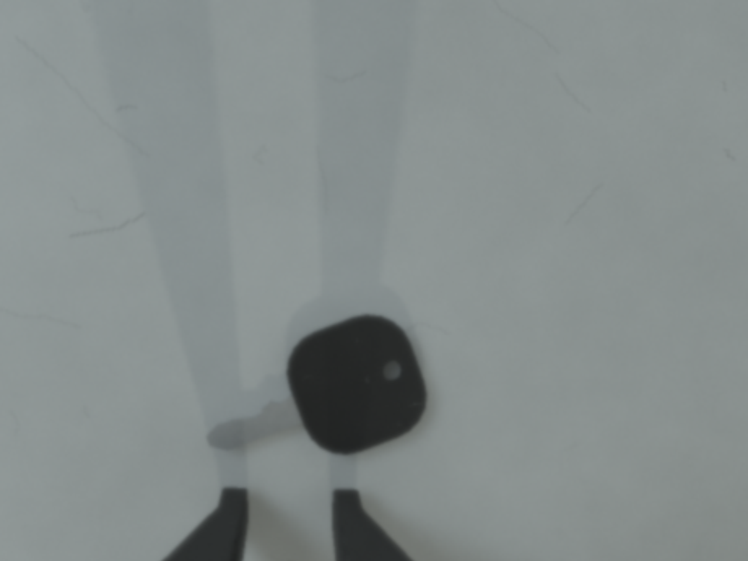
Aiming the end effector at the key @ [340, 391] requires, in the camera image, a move up.
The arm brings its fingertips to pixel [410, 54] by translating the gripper 2.3 cm right, 8.5 cm up and 2.2 cm forward.
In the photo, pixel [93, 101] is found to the left of the gripper.
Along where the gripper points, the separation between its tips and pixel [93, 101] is 1.7 cm.
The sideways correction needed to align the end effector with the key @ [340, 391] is 1.0 cm right.
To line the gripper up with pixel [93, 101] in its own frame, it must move 7.6 cm up.
